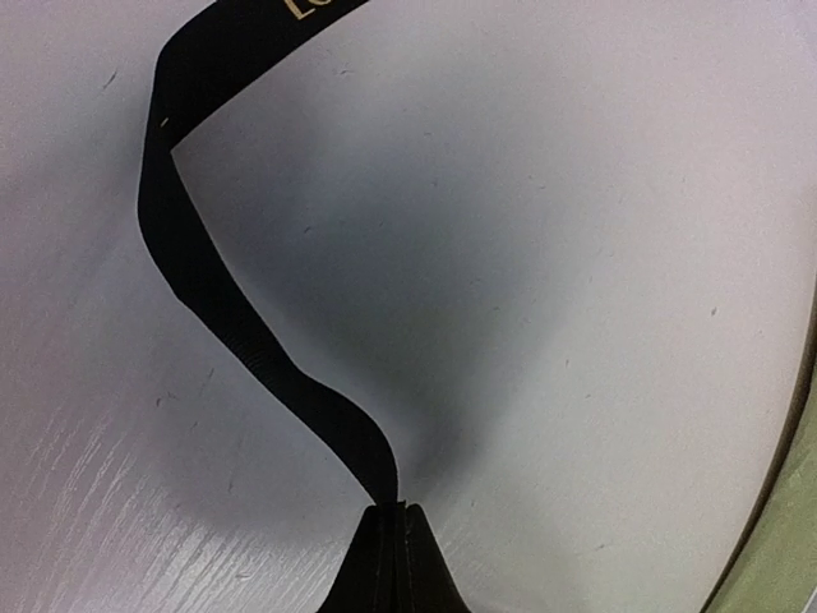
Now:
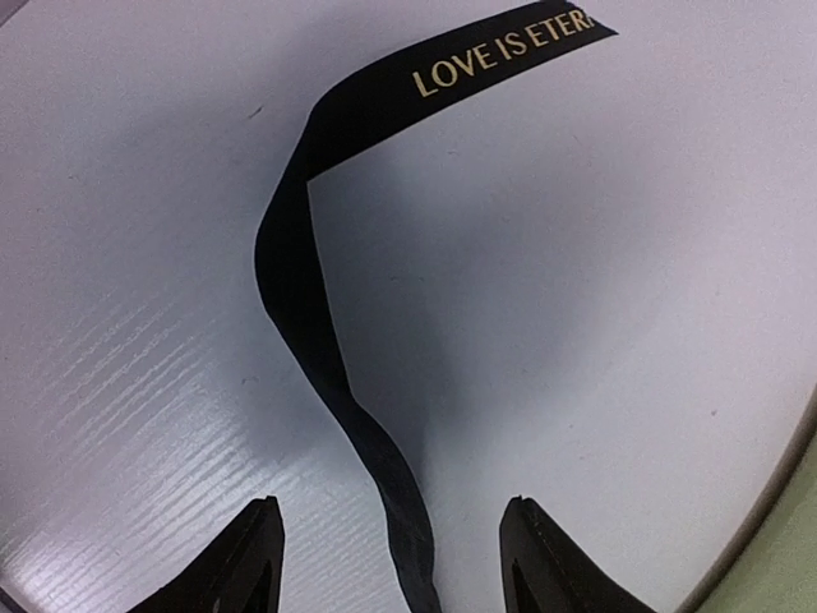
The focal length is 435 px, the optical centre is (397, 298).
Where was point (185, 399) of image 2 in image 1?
[101, 441]
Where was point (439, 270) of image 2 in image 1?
[362, 208]
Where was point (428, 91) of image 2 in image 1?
[303, 12]
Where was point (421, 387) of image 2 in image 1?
[377, 357]
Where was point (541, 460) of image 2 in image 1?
[545, 409]
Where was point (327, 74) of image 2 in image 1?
[185, 22]
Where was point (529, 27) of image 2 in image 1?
out of view
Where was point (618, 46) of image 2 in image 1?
out of view
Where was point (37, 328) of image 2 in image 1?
out of view
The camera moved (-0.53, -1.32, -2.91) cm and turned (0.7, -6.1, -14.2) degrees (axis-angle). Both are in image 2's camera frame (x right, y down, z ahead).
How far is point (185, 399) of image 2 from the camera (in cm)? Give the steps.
Match in image 1: (101, 441)
Lens distortion: too large to triangulate
Depth by eye ≈ 13.0 cm
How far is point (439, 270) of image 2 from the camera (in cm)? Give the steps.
Match in image 1: (362, 208)
Lens distortion: small
With the camera's turn undone = (362, 208) rotated by (-0.7, 6.1, 14.2) degrees = (430, 213)
Shift in y = 213 - 270 = -57 px
Pixels from centre = 213 - 298 = -85 px
Depth = (focal length * move down - pixels from centre * move ahead) / shift = (435 * (-1.32) - (-85) * (-2.91)) / (-57) = (-574.2 - 247.35) / (-57) = -821.55 / (-57) = 14.4 cm
